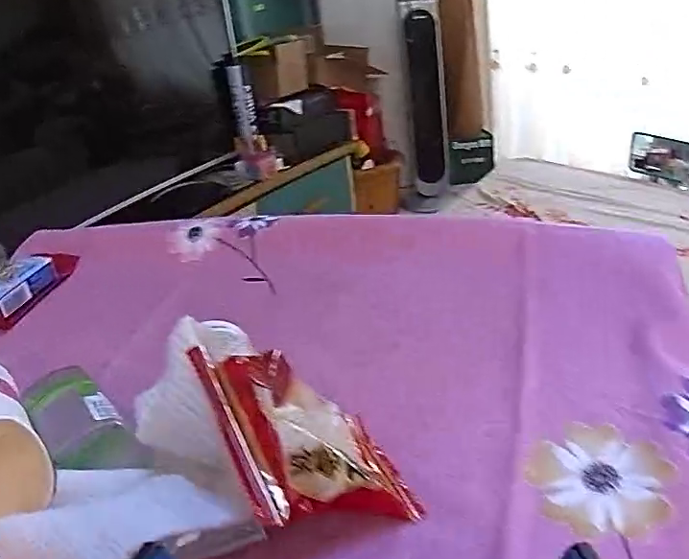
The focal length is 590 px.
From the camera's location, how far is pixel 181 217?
1.664 metres

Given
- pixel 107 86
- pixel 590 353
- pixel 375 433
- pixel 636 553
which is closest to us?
pixel 636 553

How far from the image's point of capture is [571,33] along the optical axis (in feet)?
7.950

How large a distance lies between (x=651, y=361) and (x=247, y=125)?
6.149ft

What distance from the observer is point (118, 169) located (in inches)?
69.37

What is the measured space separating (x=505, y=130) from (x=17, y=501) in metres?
2.848

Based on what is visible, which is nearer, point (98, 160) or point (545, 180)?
point (98, 160)

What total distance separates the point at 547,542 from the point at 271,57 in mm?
2010

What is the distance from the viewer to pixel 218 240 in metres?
0.499

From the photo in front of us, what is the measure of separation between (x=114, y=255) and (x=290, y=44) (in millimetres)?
1690

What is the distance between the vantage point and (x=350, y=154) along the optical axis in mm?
2261

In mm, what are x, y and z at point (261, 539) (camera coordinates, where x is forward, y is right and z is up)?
(231, -36, -109)

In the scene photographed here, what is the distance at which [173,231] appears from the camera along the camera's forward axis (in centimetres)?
52.4

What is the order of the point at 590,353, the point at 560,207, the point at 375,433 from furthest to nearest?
the point at 560,207 → the point at 590,353 → the point at 375,433

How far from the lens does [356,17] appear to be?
93.39 inches

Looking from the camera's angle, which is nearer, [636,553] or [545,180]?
[636,553]

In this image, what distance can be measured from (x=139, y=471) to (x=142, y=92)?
179.1cm

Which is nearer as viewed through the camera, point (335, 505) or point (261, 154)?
point (335, 505)

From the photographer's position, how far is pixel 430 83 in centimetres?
234.0

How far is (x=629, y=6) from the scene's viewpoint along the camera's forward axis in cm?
223.0

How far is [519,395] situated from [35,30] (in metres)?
1.676

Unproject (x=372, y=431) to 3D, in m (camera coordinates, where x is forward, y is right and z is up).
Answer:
(0.290, 0.014, -0.076)

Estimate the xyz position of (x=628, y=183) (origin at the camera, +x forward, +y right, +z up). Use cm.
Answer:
(214.2, 110.6, 42.4)
